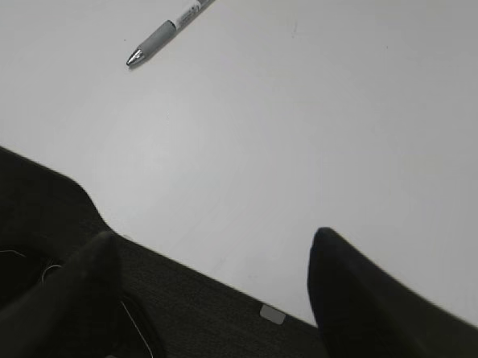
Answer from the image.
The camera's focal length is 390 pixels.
Input: Distance from the end of the fingers to the grey-gripped pen at [161, 35], please. I need it in m. Round it.
Output: 0.27
